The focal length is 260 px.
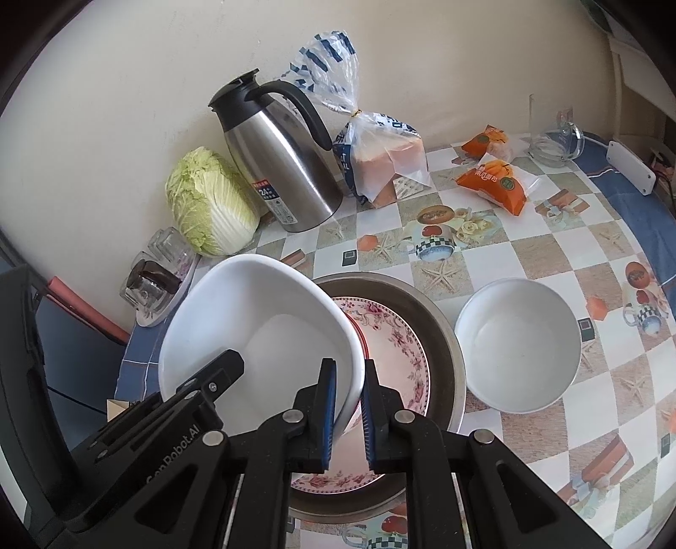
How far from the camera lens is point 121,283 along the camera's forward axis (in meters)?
0.77

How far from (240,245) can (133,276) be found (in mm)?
287

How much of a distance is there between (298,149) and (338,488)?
15.98 inches

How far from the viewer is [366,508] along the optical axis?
0.14m

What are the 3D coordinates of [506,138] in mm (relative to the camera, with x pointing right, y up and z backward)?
(274, 267, -308)

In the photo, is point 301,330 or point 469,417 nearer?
point 301,330

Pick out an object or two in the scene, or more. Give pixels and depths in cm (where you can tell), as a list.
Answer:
- plate (392, 350): 22.4 cm
- smaller white bowl (519, 350): 19.6 cm
- glass mug (554, 135)

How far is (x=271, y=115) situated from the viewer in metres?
0.29

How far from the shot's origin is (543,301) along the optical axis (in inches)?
6.93

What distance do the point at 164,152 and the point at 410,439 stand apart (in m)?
0.65

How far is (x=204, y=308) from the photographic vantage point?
0.13 m

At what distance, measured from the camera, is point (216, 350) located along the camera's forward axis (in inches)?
5.81

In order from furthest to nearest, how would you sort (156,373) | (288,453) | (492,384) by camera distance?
(156,373)
(492,384)
(288,453)

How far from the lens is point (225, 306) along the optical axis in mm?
137

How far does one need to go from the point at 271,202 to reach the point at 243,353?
297mm

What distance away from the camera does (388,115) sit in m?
0.38

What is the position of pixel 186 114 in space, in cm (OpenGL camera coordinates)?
(-30.7, 36.1, -34.5)

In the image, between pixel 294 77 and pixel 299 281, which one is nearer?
pixel 299 281
